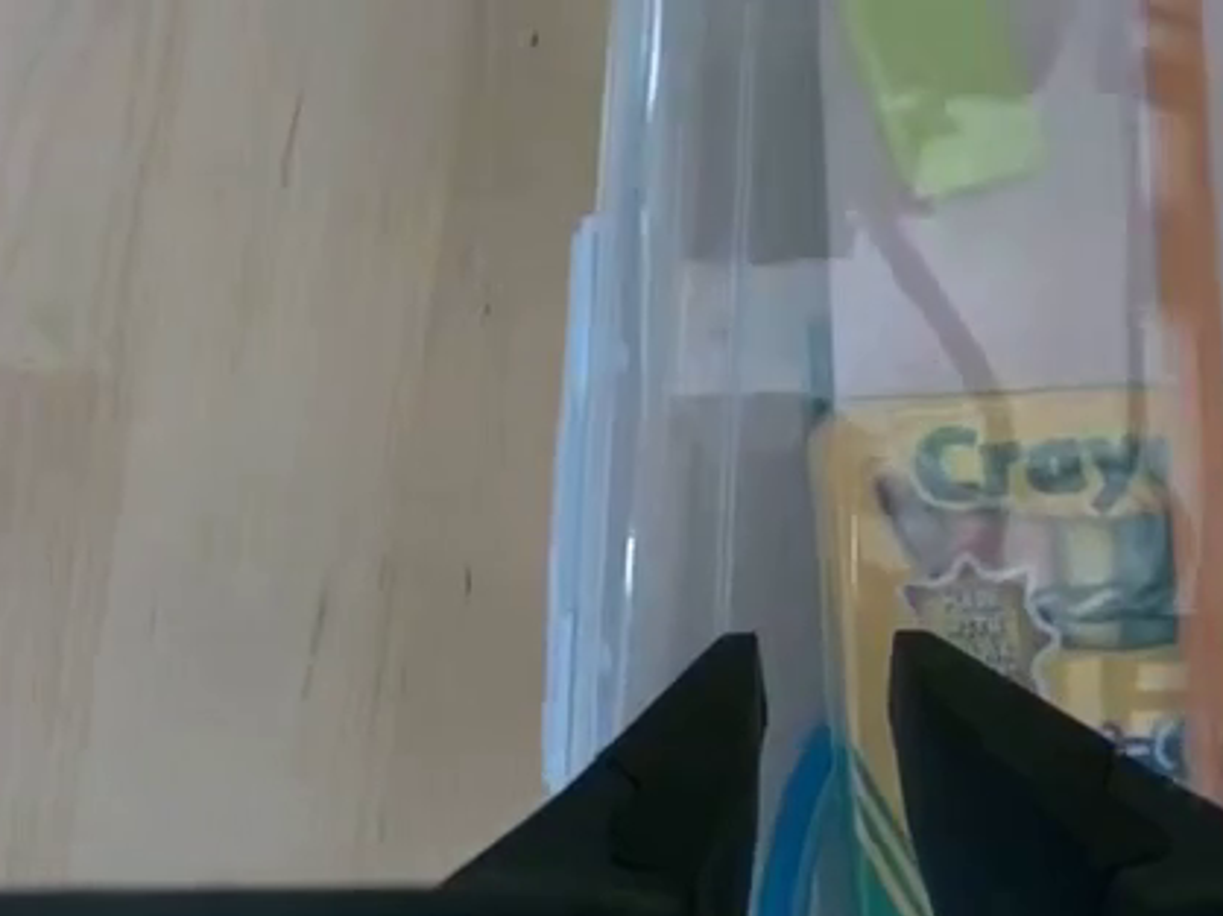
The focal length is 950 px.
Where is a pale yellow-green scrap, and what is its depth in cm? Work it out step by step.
Pixel: (926, 86)
Endpoints: (876, 104), (1028, 62)
Size in the image = √((1028 - 876)² + (104 - 62)²) = 158 px
Physical size ≈ 2.6 cm
Distance = focal length × physical size / size in the image = 950 × 2.6 / 158 = 15.6 cm
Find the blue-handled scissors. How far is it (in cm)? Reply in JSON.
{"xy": [794, 850], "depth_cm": 14.5}
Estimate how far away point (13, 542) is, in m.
0.149
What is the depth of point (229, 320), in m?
0.149
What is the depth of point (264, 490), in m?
0.150
